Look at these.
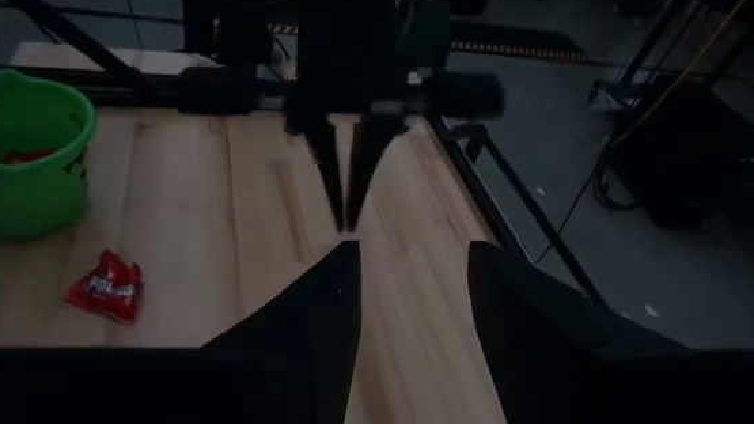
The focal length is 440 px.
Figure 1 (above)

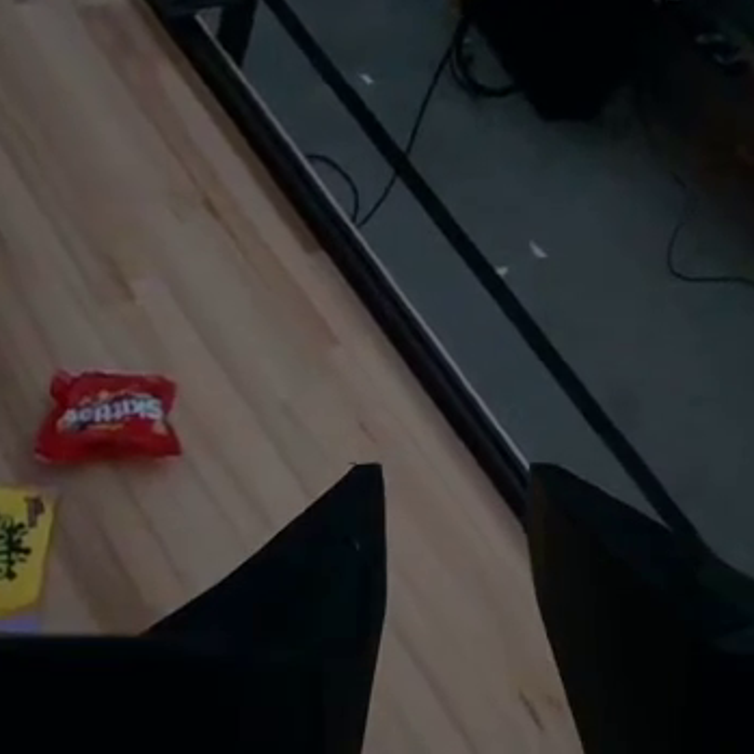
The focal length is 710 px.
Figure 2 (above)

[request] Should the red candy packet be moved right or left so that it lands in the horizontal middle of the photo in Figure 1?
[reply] Right.
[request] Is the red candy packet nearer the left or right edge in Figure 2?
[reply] Left.
